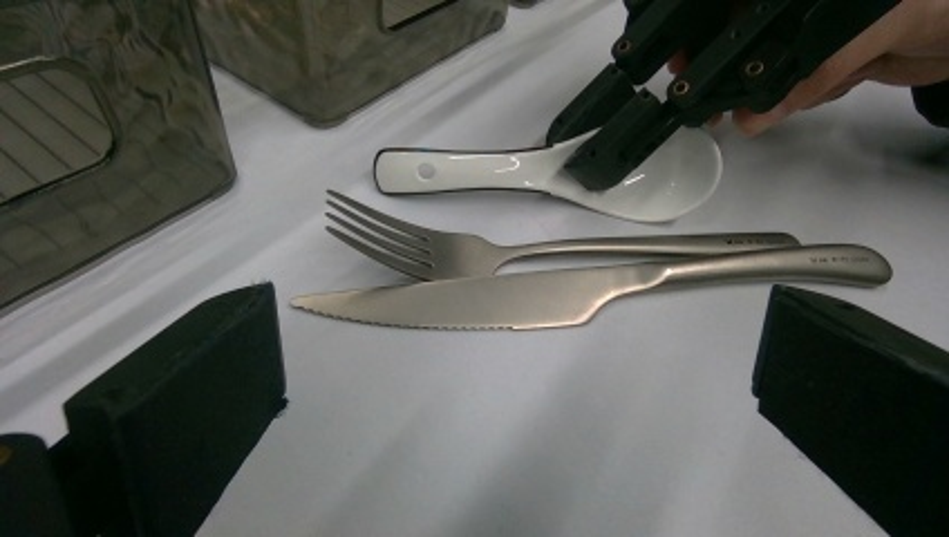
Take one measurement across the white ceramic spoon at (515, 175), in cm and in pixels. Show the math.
True size: about 14.4 cm
Endpoints: (374, 175), (719, 175)
Size in pixels = 719 - 374 = 345 px
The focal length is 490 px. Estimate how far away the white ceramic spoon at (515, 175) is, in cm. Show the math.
Distance from the camera = focal length * true size / size in pixels = 490 * 14.4 / 345 = 20.5 cm
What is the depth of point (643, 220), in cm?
20.2
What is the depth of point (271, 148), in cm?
19.7
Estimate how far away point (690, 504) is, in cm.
13.6
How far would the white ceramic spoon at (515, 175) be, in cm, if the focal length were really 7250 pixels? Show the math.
Distance from the camera = focal length * true size / size in pixels = 7250 * 14.4 / 345 = 302.6 cm
